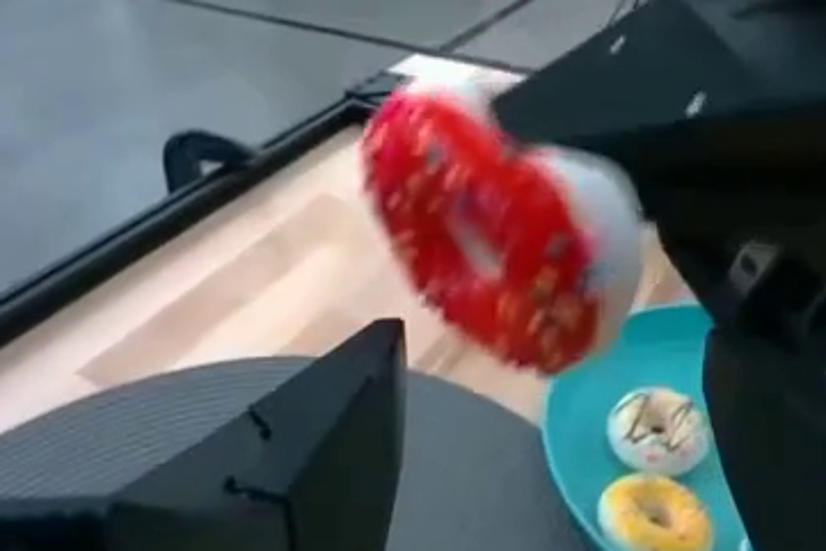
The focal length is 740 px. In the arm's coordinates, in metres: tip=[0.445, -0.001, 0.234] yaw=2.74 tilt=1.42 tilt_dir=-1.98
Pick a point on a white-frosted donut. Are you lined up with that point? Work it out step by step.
White-frosted donut: at (660, 426)
Going straight down, the gripper lands at: (566, 355)
Gap right in the image ≈ 0.085 m
Gap up in the image ≈ 0.184 m, ignoring height (the point only appears below the landing spot because of the viewpoint)
Image right, in the arm's axes = (cos(yaw), sin(yaw)) = (cos(2.74), sin(2.74)) = (-0.920, 0.391)
Image up, in the arm's axes = (-sin(yaw), cos(yaw)) = (-0.391, -0.920)
Move = gap right × image right + gap up × image up = 0.085 × (-0.920, 0.391) + 0.184 × (-0.391, -0.920) = (-0.150, -0.136) m
Goal = tip + move = (0.445, -0.001) + (-0.150, -0.136) = (0.295, -0.137) m
Length of the move = √((-0.150)² + (-0.136)²) = 0.202 m
Lined up (within 0.02 m)? 0.202 ≥ 0.02, so no
